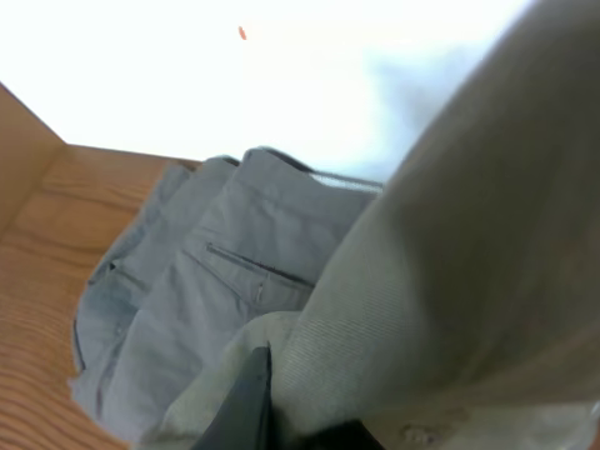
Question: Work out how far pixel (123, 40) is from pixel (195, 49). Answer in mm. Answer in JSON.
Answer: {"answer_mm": 66}

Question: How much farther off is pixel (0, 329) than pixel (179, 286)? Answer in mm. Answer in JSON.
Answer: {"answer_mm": 94}

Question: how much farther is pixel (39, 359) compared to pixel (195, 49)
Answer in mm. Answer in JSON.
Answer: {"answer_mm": 103}

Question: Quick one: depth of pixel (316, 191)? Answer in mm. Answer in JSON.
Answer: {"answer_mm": 362}

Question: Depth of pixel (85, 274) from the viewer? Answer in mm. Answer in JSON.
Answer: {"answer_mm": 427}

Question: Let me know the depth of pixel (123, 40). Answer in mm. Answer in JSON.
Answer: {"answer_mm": 303}

